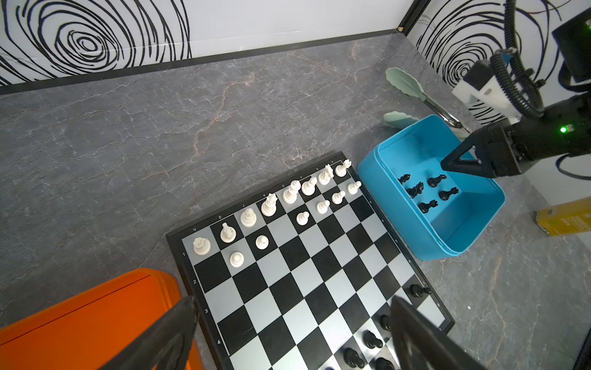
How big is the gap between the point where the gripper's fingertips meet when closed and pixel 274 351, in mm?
173

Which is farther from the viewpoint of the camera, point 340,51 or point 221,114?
point 340,51

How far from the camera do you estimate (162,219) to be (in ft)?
0.854

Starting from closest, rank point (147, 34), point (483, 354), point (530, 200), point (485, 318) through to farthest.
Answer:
point (483, 354) → point (485, 318) → point (147, 34) → point (530, 200)

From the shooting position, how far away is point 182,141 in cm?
30.6

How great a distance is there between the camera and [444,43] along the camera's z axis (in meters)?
0.573

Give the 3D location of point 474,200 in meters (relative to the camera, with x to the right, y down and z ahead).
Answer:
(0.337, 0.022, 0.384)

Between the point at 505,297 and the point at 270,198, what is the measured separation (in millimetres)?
418

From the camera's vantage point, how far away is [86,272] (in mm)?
223

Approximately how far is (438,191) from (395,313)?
1.244 feet

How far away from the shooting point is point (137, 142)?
0.290 metres

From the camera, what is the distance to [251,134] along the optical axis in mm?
339

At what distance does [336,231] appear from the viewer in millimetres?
292

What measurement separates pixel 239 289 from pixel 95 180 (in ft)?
0.727

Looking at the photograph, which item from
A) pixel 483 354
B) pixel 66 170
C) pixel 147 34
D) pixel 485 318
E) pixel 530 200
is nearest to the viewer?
pixel 66 170

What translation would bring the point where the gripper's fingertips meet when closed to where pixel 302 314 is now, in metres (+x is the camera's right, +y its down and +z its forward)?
(0.010, 0.087, 0.148)

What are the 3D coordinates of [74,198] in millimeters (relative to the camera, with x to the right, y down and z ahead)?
(-262, 11, 246)

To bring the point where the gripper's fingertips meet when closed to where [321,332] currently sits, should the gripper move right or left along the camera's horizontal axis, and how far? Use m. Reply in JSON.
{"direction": "right", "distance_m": 0.033}

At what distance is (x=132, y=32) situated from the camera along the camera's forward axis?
328 millimetres

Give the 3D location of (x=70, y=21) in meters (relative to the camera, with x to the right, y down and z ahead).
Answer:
(-0.308, -0.215, 0.285)

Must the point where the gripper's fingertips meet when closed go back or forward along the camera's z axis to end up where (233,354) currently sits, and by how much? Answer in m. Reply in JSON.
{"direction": "forward", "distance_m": 0.119}

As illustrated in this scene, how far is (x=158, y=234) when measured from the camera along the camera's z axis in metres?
0.253

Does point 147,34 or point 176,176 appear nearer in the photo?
point 176,176

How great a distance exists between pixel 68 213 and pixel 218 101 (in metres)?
0.238

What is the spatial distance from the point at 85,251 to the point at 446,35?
0.859 m

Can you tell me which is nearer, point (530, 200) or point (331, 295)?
point (331, 295)

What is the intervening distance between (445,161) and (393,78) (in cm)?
23.4
